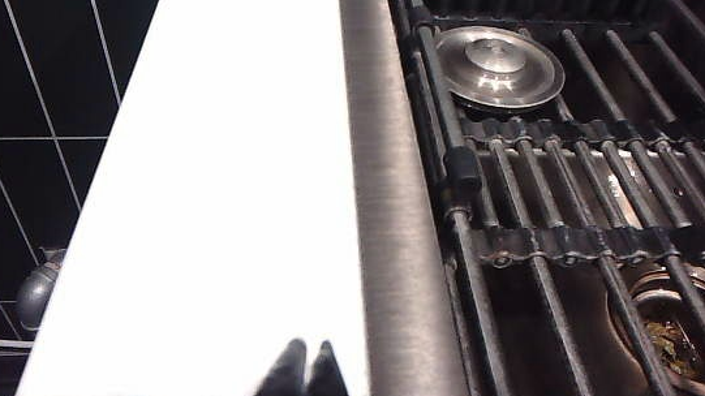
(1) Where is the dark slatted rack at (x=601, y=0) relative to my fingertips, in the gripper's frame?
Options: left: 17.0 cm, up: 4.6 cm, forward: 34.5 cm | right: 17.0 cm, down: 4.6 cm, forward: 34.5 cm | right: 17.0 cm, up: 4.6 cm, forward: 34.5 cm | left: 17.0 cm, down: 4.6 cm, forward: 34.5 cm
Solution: right: 17.0 cm, down: 4.6 cm, forward: 34.5 cm
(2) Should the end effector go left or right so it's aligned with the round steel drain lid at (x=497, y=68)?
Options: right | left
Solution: right
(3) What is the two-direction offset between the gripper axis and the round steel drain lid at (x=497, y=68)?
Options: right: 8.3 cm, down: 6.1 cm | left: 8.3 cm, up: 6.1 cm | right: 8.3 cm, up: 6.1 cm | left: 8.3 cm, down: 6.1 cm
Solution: right: 8.3 cm, down: 6.1 cm
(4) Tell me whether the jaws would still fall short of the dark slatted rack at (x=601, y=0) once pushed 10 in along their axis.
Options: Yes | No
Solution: Yes
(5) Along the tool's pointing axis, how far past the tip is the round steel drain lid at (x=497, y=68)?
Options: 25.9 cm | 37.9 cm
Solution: 25.9 cm
